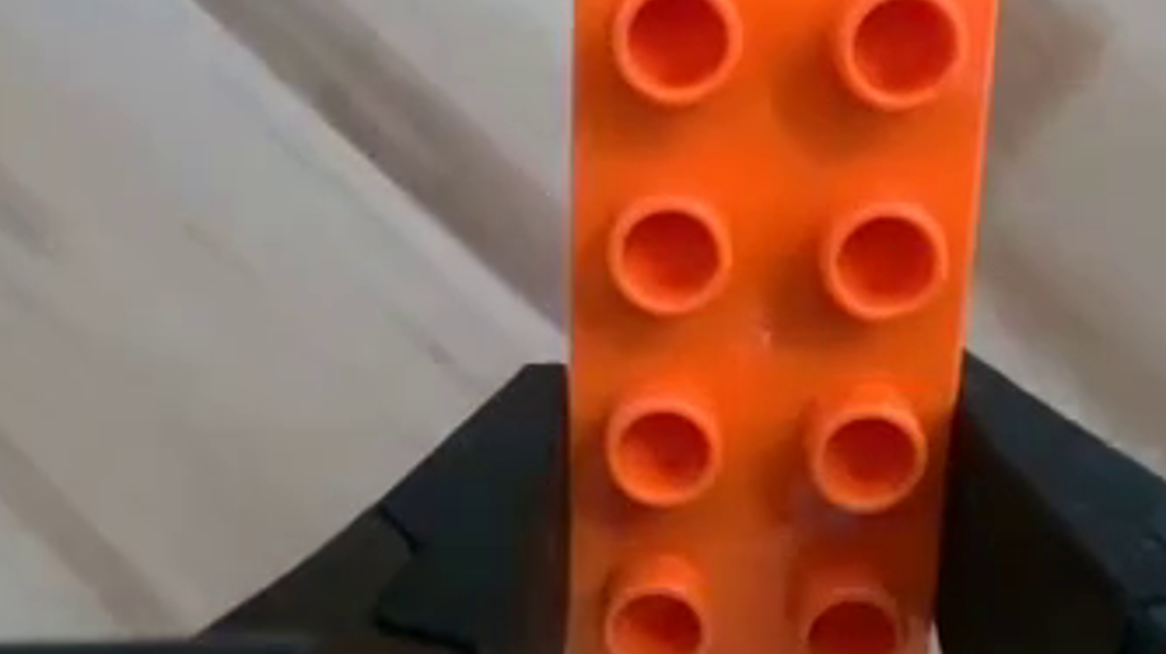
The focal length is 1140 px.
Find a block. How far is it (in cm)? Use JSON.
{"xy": [779, 47], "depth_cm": 8.3}
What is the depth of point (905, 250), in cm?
8.4
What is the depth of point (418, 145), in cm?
18.8
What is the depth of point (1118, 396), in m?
0.166
